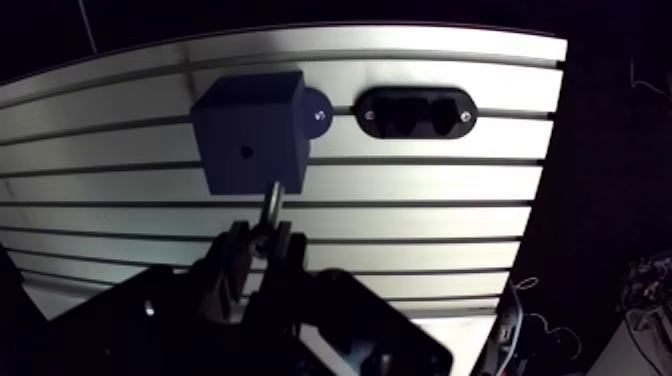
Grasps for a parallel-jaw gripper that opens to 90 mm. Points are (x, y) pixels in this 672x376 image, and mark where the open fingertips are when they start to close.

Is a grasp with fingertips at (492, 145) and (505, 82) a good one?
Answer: No

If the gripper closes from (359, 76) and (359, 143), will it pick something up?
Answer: No

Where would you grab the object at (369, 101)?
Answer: [[418, 73], [419, 147]]

